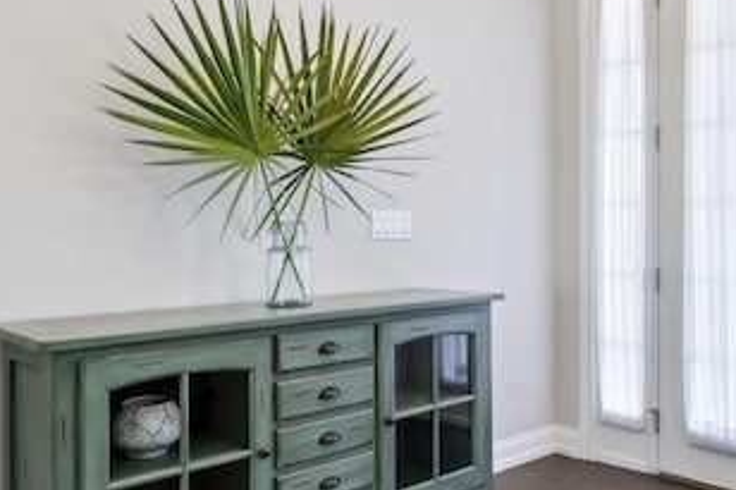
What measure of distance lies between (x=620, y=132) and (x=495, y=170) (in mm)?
652

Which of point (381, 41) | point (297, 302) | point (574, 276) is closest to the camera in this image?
point (297, 302)

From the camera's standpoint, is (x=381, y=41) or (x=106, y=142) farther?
(x=381, y=41)

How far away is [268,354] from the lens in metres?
2.24

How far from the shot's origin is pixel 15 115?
2269 mm

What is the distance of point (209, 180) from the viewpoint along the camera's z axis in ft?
8.58

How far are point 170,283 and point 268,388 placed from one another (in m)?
0.56

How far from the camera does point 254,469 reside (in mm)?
2210

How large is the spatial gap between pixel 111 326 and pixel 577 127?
2490 millimetres

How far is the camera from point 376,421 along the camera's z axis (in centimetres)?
249

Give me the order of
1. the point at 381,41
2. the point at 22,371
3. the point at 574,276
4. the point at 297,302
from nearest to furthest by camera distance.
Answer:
the point at 22,371 < the point at 297,302 < the point at 381,41 < the point at 574,276

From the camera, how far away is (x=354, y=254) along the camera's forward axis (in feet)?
9.88

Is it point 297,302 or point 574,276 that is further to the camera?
point 574,276

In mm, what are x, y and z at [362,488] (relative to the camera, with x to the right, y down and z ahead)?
(-6, 816, 2461)

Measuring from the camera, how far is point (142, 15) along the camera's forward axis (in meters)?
2.48

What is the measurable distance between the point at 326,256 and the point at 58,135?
3.36ft

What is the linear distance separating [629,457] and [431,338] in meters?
1.49

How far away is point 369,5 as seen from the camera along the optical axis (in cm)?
304

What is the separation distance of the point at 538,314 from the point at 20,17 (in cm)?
259

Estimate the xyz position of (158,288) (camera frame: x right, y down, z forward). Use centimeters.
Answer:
(-66, 14, 252)

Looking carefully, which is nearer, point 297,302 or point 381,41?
point 297,302

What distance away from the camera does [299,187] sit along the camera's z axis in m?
2.88

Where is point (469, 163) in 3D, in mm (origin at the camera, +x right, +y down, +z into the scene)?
(494, -386, 3396)
